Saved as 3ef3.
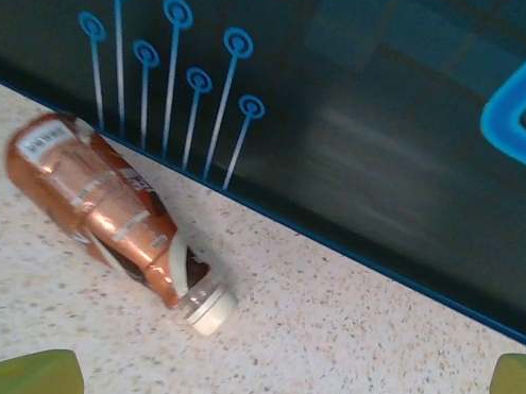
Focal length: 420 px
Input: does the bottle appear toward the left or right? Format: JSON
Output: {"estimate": "left"}
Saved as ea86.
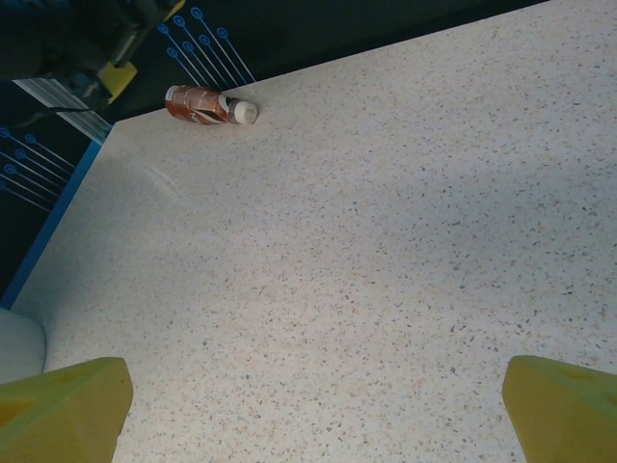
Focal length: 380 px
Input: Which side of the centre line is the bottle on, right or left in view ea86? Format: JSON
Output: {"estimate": "left"}
